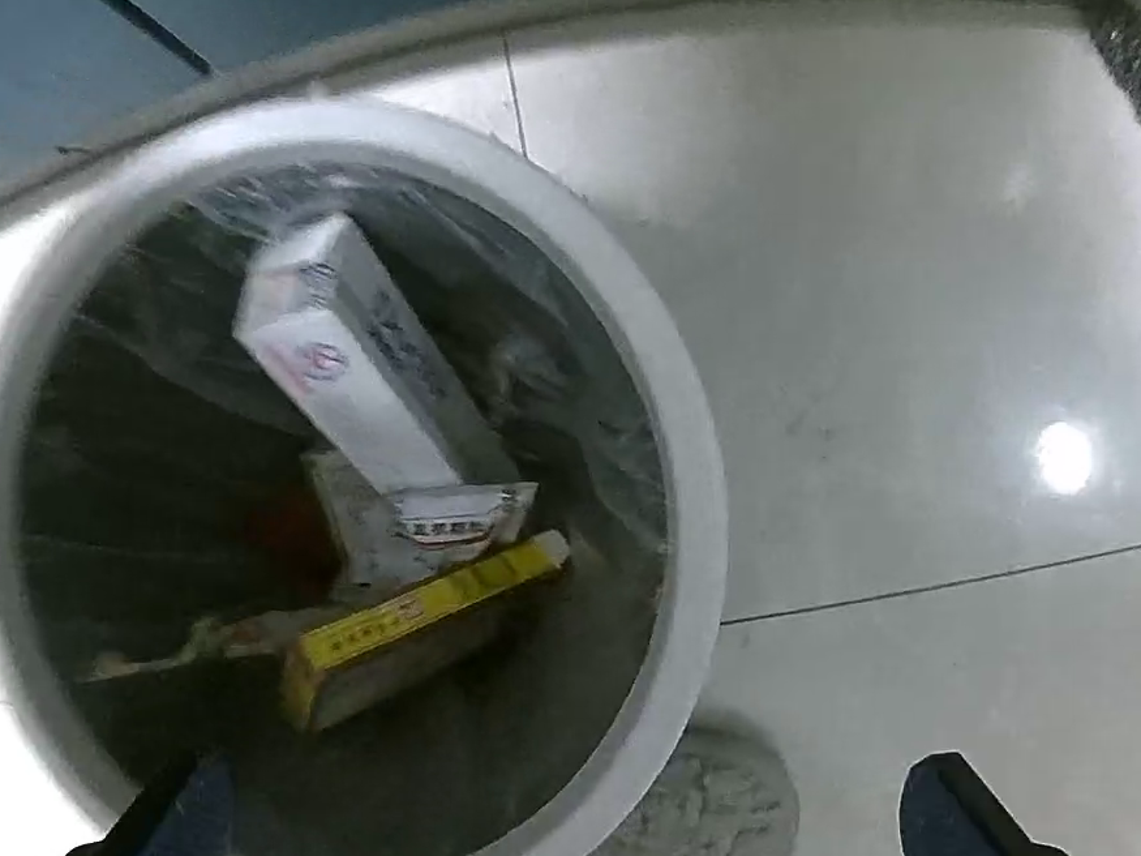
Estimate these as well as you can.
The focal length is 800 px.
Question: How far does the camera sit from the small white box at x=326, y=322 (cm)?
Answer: 23.4

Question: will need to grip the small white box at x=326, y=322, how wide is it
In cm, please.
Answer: 5.3

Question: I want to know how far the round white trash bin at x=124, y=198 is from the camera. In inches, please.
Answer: 7.8

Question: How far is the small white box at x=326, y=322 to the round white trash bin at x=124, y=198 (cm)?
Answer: 7.7

